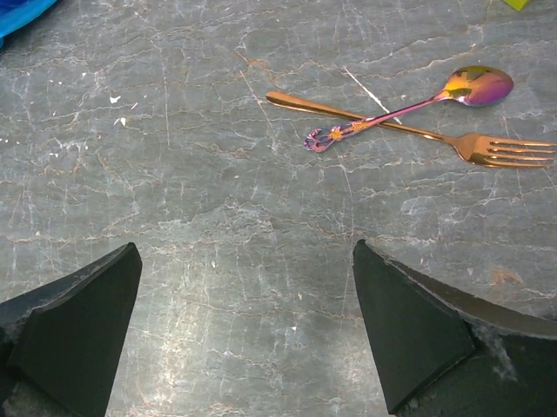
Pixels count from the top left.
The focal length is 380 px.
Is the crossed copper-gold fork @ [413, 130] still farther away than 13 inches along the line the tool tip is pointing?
No.
